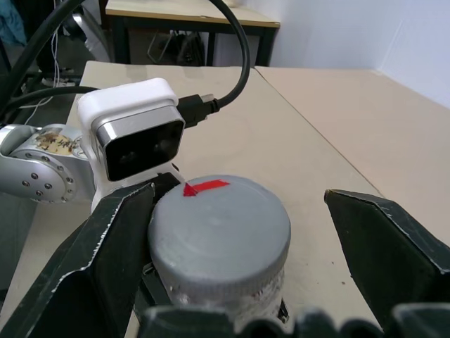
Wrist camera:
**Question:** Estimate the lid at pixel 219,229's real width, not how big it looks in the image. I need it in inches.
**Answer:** 1.8 inches.

